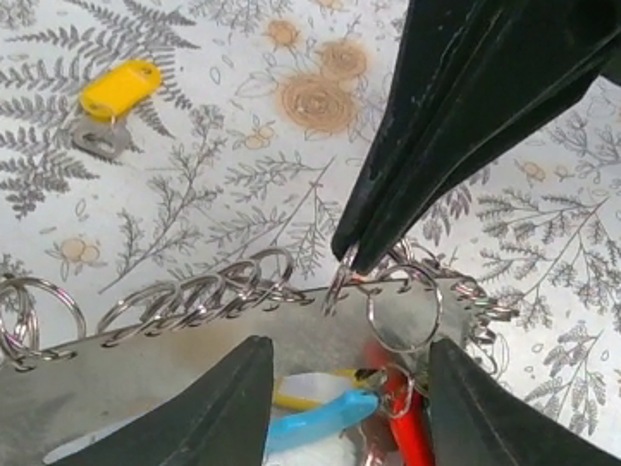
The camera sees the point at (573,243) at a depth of 35 cm.
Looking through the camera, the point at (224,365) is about 13 cm away.
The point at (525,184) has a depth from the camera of 37 cm.
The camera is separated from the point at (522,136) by 17 cm.
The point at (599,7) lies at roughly 11 cm from the camera.
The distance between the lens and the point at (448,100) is 13 cm.
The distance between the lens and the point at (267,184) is 34 cm.
